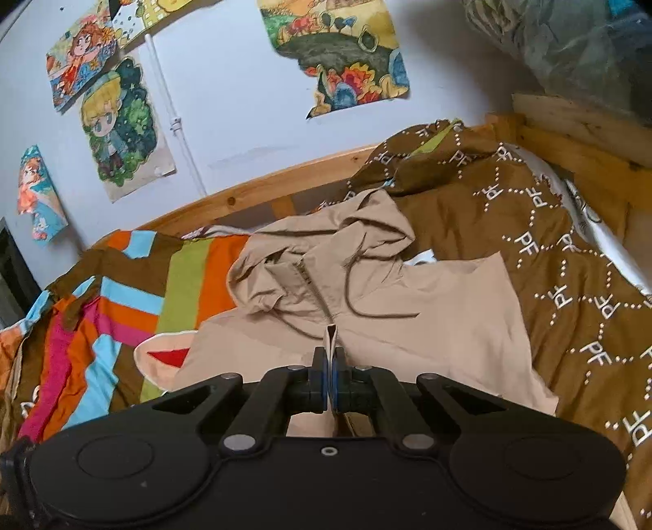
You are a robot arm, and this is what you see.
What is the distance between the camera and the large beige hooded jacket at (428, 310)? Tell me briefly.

Approximately 0.372 meters.

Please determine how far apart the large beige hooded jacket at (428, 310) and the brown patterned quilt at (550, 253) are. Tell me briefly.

Straight line: 0.187 meters.

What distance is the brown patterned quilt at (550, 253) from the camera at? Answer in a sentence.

It's about 0.321 meters away.

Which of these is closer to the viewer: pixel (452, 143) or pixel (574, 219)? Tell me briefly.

pixel (574, 219)

